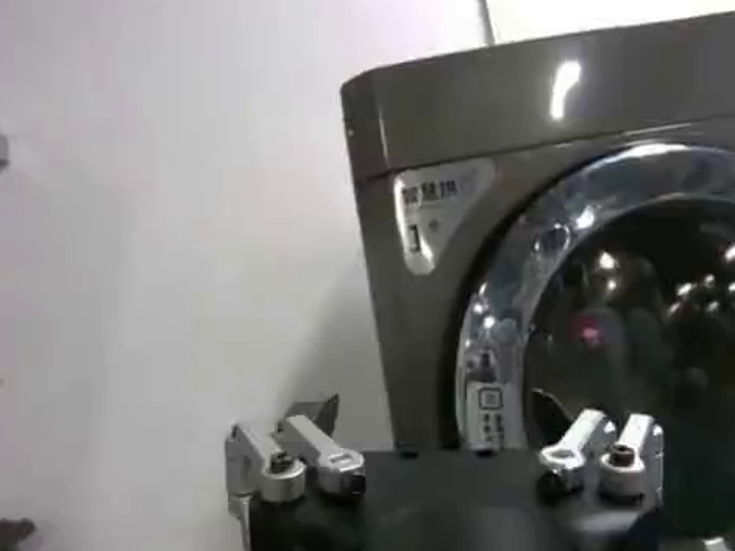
Prompt: between the sticker @ (x=443, y=211) and the spot at pixel (x=10, y=478) which is further from camera
[a] the sticker @ (x=443, y=211) [b] the spot at pixel (x=10, y=478)
Response: b

Prompt: the depth at the spot at pixel (x=543, y=230)?
[a] 109.0 centimeters [b] 29.1 centimeters [c] 210.8 centimeters [d] 56.3 centimeters
Response: d

Prompt: Give the 3D distance separating the sticker @ (x=443, y=211) and the spot at pixel (x=562, y=153).
[a] 28.0 centimeters [b] 15.7 centimeters [c] 8.8 centimeters
Response: b

Prompt: The spot at pixel (x=141, y=387) vs the spot at pixel (x=473, y=110), which is nearer the lens?
[a] the spot at pixel (x=141, y=387) [b] the spot at pixel (x=473, y=110)
Response: b

Prompt: The spot at pixel (x=562, y=153) — depth?
[a] 32.3 centimeters [b] 58.9 centimeters
Response: b

Prompt: I want to know how far the spot at pixel (x=209, y=364) is from the camera.
[a] 257.7 centimeters [b] 135.3 centimeters
Response: b

Prompt: Please report the distance between the lens and the spot at pixel (x=562, y=378).
[a] 91.2 centimeters [b] 59.9 centimeters [c] 138.9 centimeters
Response: b

